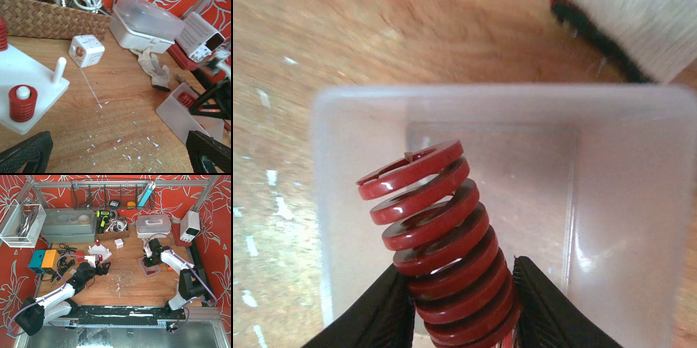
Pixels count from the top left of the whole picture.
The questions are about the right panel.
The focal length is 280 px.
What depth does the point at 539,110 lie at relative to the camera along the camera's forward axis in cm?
14.4

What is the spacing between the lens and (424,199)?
0.072 meters

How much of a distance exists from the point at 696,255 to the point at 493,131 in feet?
0.421

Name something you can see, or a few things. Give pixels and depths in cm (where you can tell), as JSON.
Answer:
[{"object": "bin", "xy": [624, 218]}, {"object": "large spring", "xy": [439, 239], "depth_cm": 7.5}]

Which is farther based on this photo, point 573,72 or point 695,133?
point 573,72

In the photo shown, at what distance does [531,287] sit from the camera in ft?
0.230

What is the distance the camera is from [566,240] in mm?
153

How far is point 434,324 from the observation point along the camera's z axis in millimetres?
78

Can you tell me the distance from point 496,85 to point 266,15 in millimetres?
128

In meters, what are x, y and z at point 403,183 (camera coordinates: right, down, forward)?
(-0.015, 0.003, 0.070)

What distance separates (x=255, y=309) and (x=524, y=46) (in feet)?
0.738

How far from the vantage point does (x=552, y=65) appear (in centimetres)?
14.1

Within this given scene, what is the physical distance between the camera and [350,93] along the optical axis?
7.9cm

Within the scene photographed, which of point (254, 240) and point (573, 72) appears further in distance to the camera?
point (254, 240)

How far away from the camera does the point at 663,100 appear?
0.073 m

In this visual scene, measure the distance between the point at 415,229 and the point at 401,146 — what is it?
8.8cm

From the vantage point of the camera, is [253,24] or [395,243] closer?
[395,243]

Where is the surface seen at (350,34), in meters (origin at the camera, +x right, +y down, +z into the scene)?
(-0.059, -0.072, 0.146)
